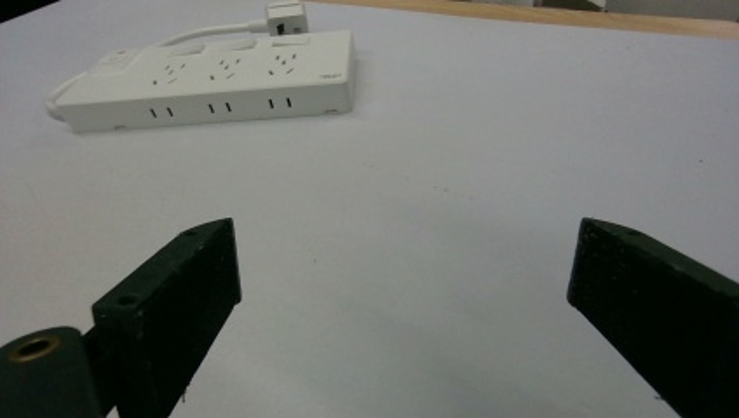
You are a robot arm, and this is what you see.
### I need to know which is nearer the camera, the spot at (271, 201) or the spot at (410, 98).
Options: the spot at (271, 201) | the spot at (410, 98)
the spot at (271, 201)

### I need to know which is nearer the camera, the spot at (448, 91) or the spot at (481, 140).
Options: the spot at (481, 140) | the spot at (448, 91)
the spot at (481, 140)

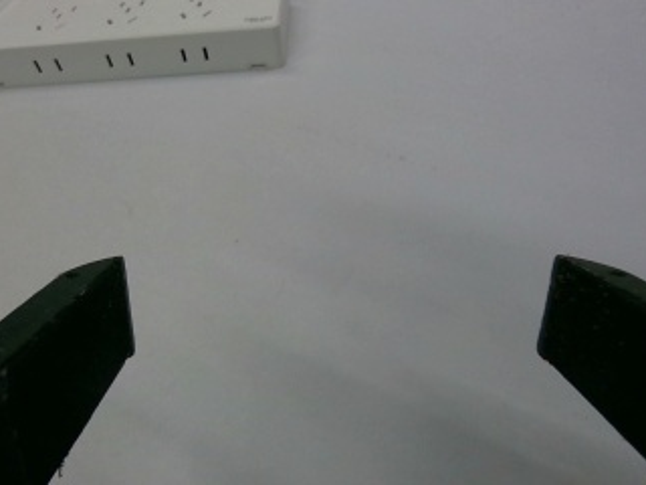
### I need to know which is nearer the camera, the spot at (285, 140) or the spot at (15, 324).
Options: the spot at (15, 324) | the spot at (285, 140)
the spot at (15, 324)

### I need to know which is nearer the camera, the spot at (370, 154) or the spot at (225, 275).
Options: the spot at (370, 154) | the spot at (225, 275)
the spot at (225, 275)

